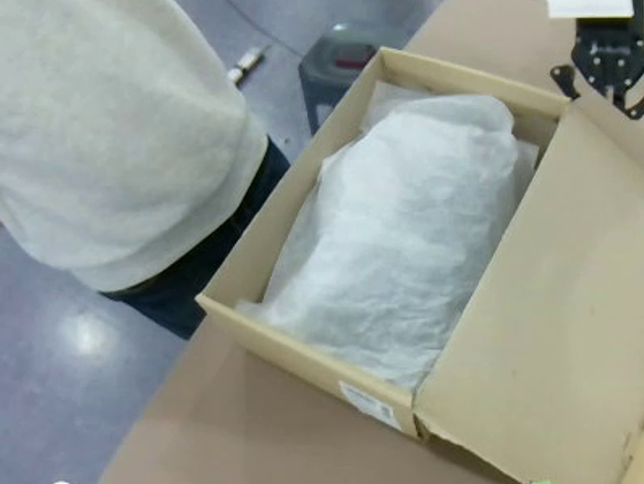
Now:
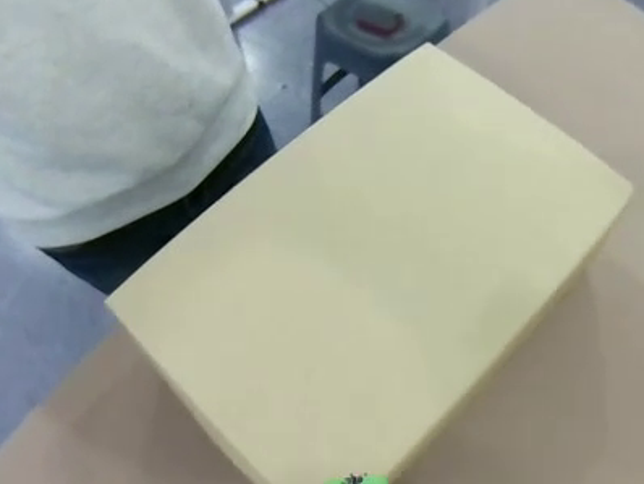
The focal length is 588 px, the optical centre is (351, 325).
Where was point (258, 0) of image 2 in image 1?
[240, 69]
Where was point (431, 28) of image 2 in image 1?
hidden
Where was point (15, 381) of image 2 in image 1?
[101, 461]
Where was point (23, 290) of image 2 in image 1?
[91, 378]
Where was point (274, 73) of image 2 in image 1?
[273, 130]
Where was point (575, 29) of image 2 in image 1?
[512, 8]
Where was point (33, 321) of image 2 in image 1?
[106, 404]
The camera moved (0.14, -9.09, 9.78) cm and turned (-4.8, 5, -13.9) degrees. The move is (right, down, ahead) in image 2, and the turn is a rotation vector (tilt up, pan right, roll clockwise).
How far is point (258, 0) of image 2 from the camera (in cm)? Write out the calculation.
In image 1: (240, 69)
Lens distortion: too large to triangulate
Estimated depth: about 183.4 cm
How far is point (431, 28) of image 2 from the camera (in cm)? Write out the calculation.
In image 1: hidden, so can't triangulate
Estimated depth: about 124.4 cm
